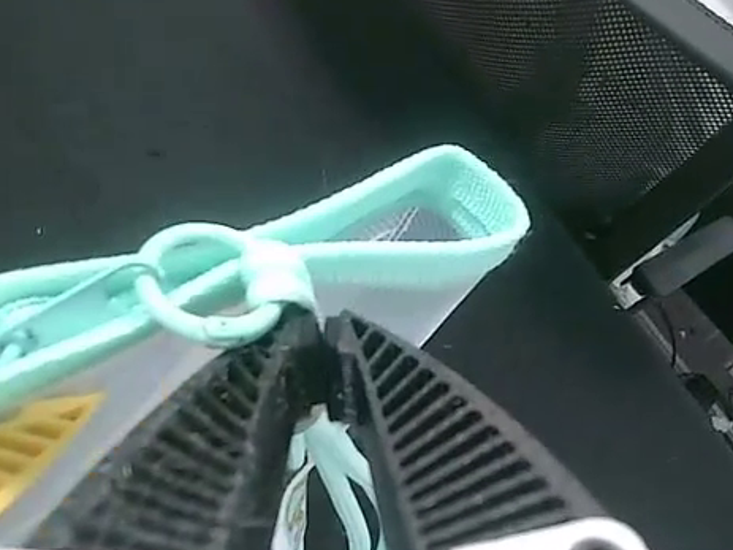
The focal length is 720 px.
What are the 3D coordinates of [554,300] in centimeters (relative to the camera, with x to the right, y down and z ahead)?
(11.7, 1.6, 44.6)

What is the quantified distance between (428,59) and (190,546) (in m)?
0.49

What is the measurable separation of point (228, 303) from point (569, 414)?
31.5 centimetres

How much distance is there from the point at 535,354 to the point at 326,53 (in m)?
0.24

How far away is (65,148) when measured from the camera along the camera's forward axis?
14.37 inches

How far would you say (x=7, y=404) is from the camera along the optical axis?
0.385 ft

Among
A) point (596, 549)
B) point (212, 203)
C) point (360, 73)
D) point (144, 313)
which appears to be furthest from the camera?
point (360, 73)

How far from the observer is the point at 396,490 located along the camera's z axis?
9.1 cm

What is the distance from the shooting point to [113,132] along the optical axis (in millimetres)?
381

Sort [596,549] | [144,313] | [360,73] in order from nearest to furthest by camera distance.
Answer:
1. [596,549]
2. [144,313]
3. [360,73]

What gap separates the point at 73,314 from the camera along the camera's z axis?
0.386 ft

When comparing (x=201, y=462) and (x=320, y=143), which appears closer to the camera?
(x=201, y=462)

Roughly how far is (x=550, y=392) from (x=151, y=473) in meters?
0.35

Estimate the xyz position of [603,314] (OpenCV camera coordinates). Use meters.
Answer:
(0.151, 0.025, 0.456)

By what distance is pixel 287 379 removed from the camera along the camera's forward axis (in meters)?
0.12

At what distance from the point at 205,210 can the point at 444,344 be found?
0.484 feet

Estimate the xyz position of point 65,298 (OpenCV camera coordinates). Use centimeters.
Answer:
(-4.7, 0.4, 11.5)

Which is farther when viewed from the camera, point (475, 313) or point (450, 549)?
point (475, 313)

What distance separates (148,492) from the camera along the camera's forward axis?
8.7 centimetres

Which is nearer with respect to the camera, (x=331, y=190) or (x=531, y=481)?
(x=531, y=481)

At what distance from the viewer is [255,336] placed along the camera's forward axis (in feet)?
0.39

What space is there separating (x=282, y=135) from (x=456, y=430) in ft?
1.16

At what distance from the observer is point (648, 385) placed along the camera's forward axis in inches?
17.39
